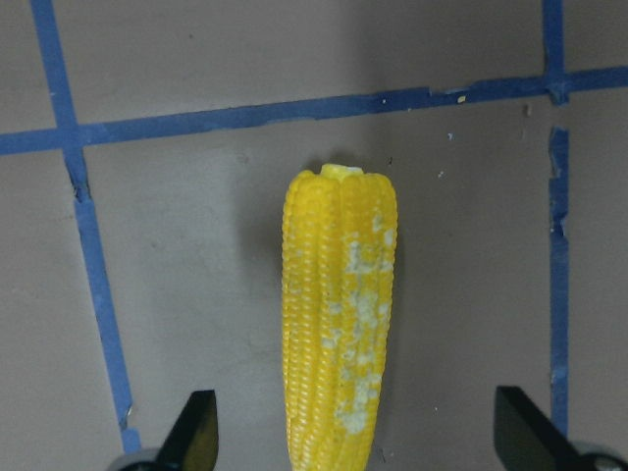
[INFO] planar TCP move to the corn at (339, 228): Left by 3mm and up by 58mm
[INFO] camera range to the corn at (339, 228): 188mm
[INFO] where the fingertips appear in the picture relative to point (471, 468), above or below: Above
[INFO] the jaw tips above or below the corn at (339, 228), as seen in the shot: Below
